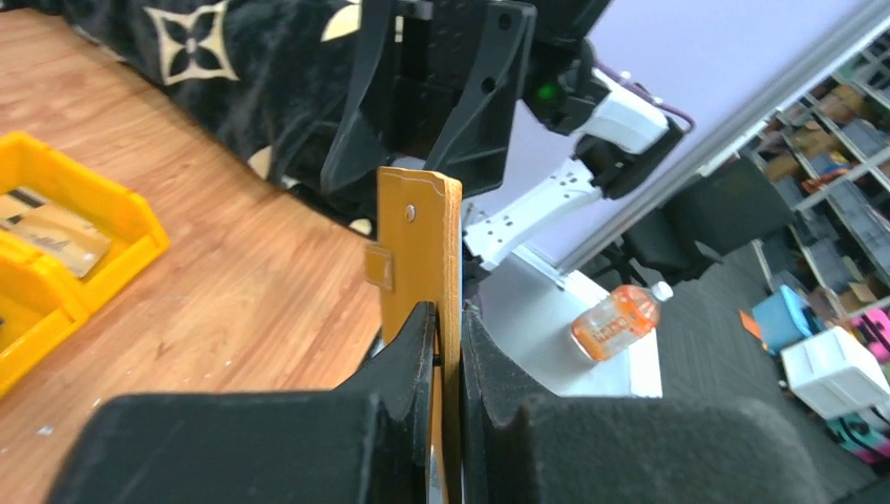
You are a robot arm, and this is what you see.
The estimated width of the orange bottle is 9.0cm.
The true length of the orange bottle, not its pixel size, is 19.9cm.
